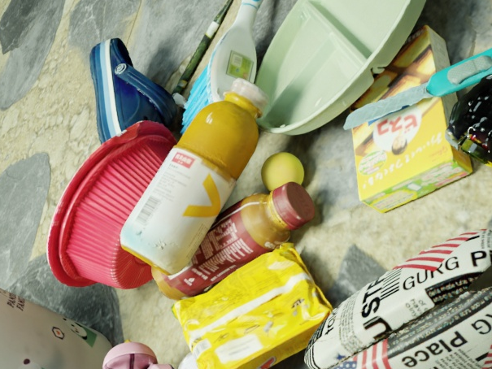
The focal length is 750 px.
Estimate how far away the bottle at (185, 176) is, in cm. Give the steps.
Edge pixels: (252, 83), (145, 262)
Physical size ≈ 19.1 cm
Size in the image = √((252 - 145)² + (262 - 83)²) = 209 px
Depth = focal length · physical size / size in the image = 750 · 19.1 / 209 = 68.5 cm
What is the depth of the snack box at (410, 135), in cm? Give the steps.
Edge pixels: (421, 27), (454, 182)
Physical size ≈ 13.1 cm
Size in the image = √((454 - 421)² + (182 - 27)²) = 158 px
Depth = focal length · physical size / size in the image = 750 · 13.1 / 158 = 62.2 cm
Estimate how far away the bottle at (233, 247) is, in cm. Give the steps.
Edge pixels: (157, 284), (308, 194)
Physical size ≈ 16.6 cm
Size in the image = √((308 - 157)² + (284 - 194)²) = 176 px
Depth = focal length · physical size / size in the image = 750 · 16.6 / 176 = 70.7 cm
